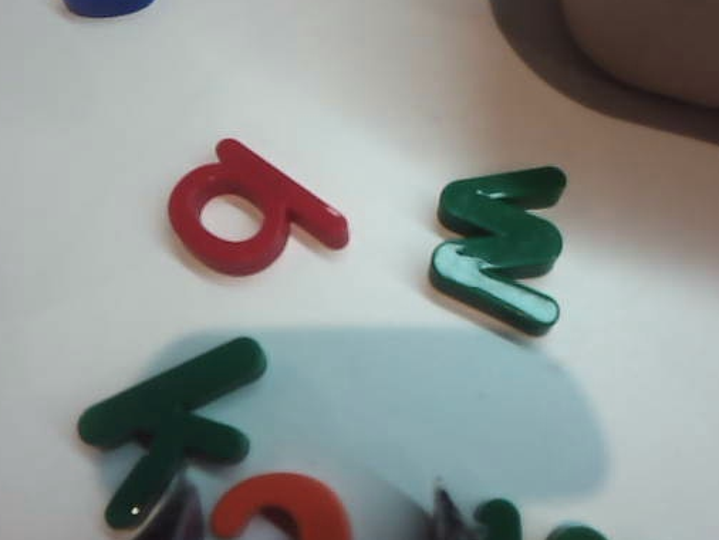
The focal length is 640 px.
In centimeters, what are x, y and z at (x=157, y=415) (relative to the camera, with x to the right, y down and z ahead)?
(-3.4, 2.4, 10.9)

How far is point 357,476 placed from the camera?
0.110 meters

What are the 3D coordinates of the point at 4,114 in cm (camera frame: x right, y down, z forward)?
(-7.5, -3.3, 13.7)

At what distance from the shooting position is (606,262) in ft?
0.402

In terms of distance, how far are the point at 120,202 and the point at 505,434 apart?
8.6cm

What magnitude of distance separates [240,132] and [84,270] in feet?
0.134

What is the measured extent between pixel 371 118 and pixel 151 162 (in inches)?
1.82

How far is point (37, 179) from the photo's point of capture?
0.432 feet

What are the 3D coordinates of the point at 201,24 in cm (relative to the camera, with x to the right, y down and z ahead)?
(-3.6, -5.5, 14.5)

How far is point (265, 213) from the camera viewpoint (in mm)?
124

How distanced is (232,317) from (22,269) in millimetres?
42

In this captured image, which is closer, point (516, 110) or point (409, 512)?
point (409, 512)

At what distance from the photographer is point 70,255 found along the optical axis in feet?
0.412

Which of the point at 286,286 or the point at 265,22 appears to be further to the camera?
the point at 265,22

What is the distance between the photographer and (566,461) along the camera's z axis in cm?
11.0

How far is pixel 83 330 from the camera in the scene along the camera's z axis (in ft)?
0.394

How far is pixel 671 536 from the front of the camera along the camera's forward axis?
105 mm

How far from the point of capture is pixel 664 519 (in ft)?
0.349

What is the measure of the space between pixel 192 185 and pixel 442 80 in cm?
5.7
